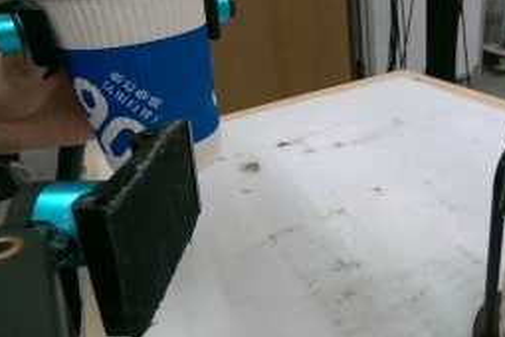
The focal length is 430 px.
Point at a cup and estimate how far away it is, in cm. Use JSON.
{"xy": [129, 22], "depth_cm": 16.6}
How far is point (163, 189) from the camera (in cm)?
9.1
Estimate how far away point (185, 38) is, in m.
0.182
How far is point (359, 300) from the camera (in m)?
0.300
